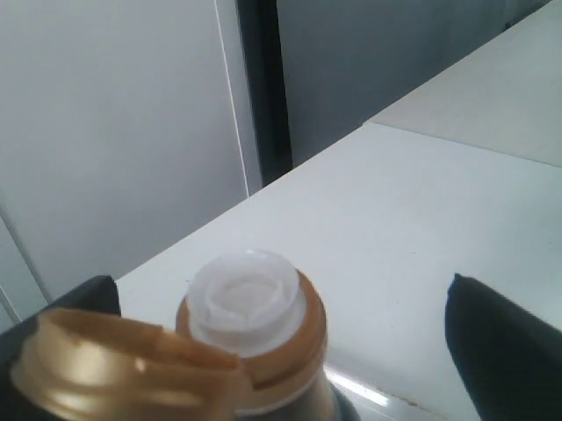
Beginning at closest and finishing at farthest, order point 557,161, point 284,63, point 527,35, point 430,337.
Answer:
point 430,337, point 557,161, point 284,63, point 527,35

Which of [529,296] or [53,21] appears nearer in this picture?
[529,296]

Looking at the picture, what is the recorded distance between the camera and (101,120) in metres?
0.751

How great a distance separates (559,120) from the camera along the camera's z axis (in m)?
0.703

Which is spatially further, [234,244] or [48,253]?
[48,253]

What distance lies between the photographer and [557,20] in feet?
4.130

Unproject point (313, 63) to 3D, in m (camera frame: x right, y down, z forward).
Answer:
(0.082, -0.313, 1.061)

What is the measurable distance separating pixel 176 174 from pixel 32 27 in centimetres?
36.7

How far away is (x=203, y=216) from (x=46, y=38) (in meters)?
0.476

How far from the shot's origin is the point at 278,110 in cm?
103.6

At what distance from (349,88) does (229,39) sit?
16.81 inches

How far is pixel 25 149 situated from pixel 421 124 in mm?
645

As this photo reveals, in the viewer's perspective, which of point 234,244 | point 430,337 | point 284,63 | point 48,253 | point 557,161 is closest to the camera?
point 430,337

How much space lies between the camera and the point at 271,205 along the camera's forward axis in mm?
569

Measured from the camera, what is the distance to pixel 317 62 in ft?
3.507

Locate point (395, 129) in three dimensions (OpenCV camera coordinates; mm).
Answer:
(195, -104, 728)

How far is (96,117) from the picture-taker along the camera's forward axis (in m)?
0.743

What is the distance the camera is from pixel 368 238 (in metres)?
0.492

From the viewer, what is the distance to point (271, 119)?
3.379 ft

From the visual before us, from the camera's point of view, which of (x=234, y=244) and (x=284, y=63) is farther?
(x=284, y=63)

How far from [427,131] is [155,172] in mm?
517

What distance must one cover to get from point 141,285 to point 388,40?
3.399 ft

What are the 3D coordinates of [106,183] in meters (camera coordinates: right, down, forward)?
(-0.319, -0.014, 0.801)
